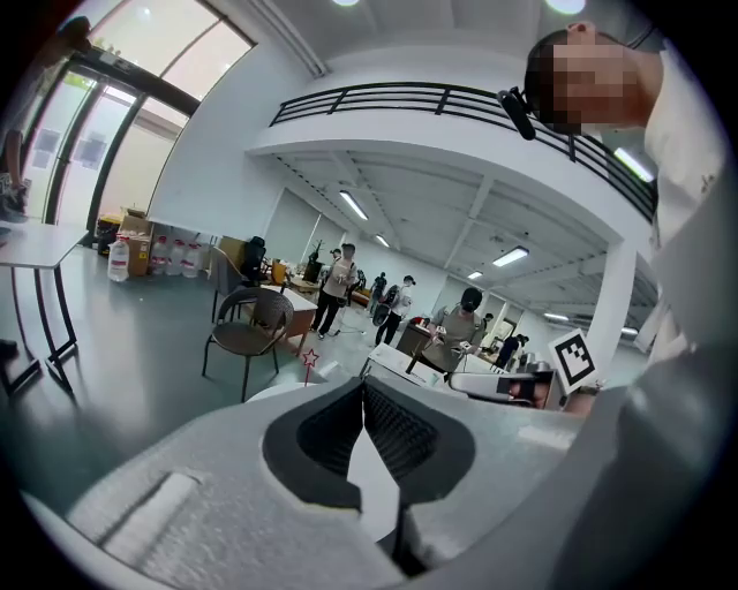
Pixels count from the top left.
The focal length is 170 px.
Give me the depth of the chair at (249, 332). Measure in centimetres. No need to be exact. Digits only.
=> 113
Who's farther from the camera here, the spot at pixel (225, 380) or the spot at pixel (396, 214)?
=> spot at pixel (396, 214)
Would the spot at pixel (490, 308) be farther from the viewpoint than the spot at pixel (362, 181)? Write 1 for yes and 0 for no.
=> 1
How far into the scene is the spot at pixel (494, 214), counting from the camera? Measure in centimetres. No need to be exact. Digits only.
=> 215
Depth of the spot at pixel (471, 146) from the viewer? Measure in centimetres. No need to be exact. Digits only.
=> 112
